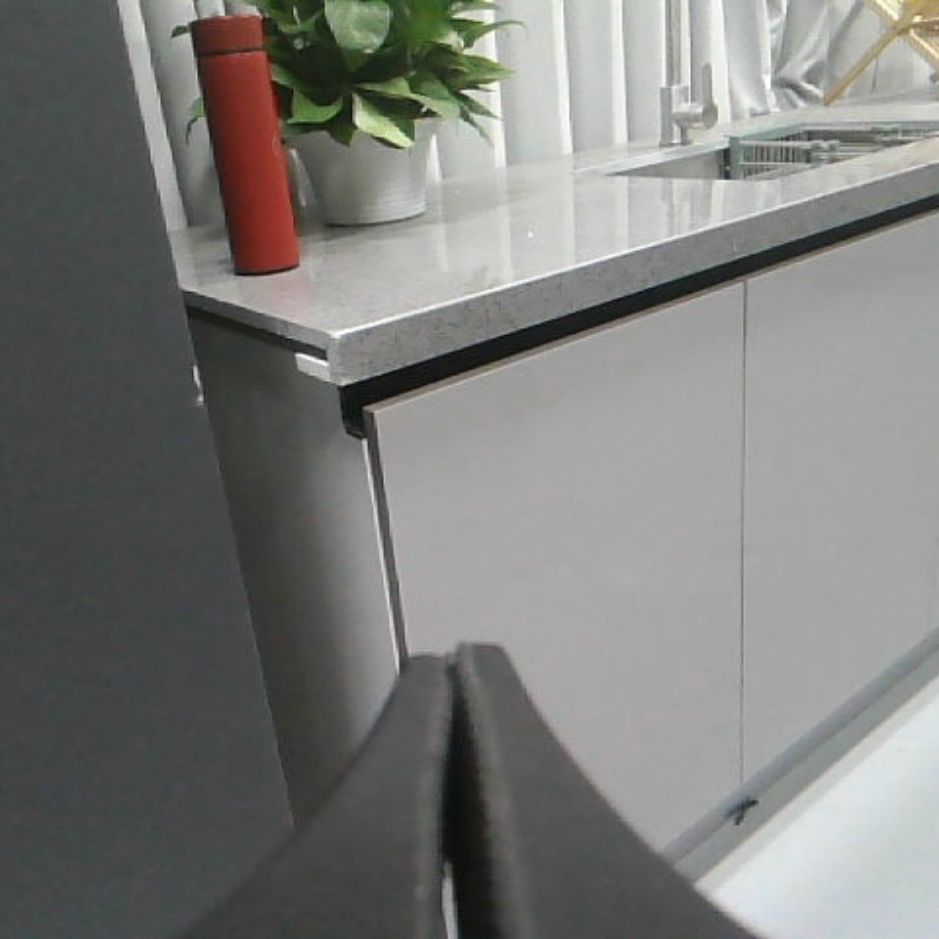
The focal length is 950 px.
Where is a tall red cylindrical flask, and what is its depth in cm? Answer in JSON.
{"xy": [241, 112], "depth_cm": 85.9}
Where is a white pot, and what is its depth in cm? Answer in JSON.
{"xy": [366, 184], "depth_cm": 106.0}
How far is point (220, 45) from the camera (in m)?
0.838
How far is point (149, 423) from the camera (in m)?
0.556
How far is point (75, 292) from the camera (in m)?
0.512
